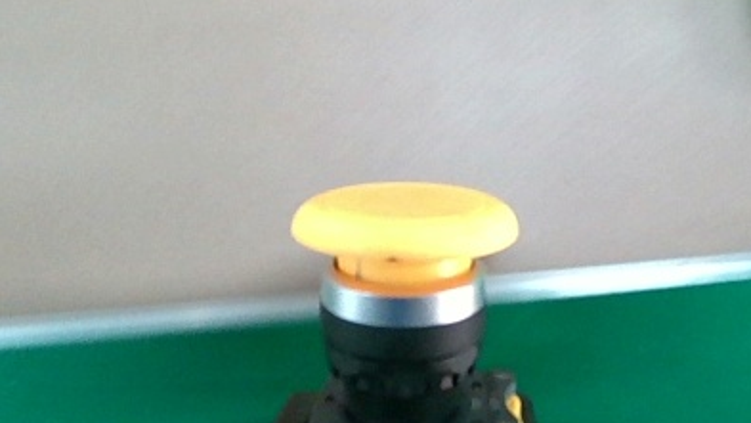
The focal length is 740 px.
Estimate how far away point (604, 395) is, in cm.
19.0
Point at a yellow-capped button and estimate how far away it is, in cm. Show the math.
Pixel: (394, 234)
Edge pixels: (295, 235), (516, 235)
Apparent size = 516 - 295 = 221 px
Real size: about 4.1 cm
Depth = focal length * real size / apparent size = 740 * 4.1 / 221 = 13.7 cm
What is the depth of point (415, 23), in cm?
26.4
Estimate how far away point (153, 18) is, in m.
0.264
